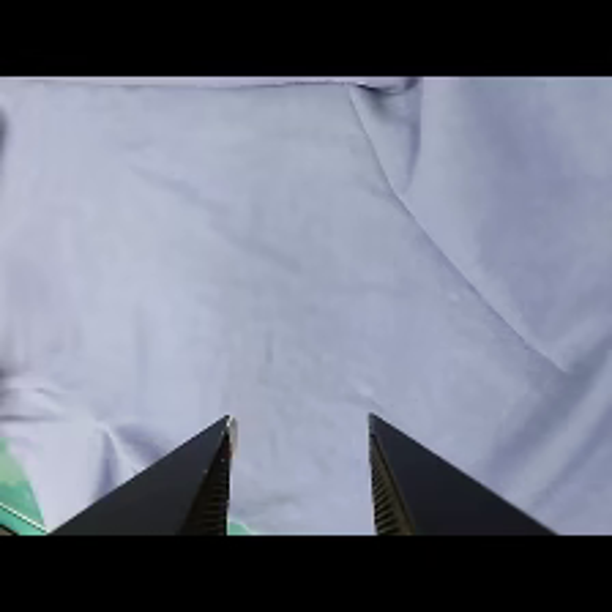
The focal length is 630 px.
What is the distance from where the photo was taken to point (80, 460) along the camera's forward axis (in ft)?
1.71

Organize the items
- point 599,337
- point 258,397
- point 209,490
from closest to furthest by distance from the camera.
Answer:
point 209,490 → point 599,337 → point 258,397

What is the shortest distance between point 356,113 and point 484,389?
0.16 m

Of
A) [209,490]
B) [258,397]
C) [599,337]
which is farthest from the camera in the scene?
[258,397]

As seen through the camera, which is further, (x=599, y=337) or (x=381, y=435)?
(x=599, y=337)

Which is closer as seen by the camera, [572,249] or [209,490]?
[209,490]

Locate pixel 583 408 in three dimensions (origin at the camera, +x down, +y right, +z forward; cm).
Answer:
(3.1, 14.5, 28.6)

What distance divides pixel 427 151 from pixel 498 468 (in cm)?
16.3

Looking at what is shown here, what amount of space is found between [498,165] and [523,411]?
118 mm

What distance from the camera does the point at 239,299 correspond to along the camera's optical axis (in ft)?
1.31

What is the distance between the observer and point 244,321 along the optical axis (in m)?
0.40

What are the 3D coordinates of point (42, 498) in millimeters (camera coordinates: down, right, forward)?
(142, -200, 562)

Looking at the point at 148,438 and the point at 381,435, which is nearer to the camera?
the point at 381,435

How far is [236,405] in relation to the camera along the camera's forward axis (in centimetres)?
41.3

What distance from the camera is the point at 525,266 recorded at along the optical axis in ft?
0.96

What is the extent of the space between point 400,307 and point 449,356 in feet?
0.12

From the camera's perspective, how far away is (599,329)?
0.28 meters

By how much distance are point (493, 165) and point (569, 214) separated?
0.04 metres

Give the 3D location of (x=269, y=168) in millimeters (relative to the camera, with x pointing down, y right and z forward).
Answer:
(-103, 2, 374)

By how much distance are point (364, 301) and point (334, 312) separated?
2.0 centimetres

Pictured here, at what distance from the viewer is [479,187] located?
0.990 ft

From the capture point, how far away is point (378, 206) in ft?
1.10

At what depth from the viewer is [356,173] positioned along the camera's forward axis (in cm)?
34.0
